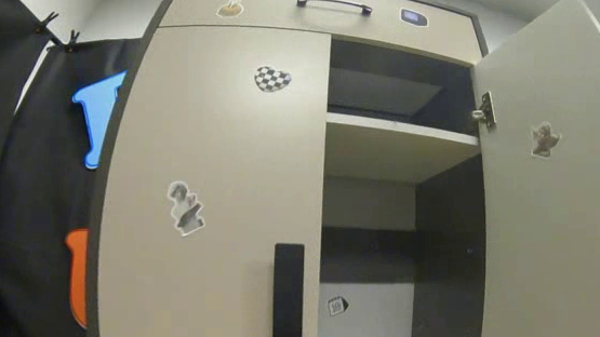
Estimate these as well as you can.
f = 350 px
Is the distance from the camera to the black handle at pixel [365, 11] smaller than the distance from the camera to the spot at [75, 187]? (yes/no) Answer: yes
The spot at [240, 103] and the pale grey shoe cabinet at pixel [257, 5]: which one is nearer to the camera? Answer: It's the spot at [240, 103].
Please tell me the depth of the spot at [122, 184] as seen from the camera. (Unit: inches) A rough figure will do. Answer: Somewhere near 13in.
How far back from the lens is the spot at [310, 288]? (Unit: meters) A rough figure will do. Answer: It's roughly 0.33m from the lens.
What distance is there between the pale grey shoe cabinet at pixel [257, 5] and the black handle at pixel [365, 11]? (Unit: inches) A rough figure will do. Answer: It comes to 6in.
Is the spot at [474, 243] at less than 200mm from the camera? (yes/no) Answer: no
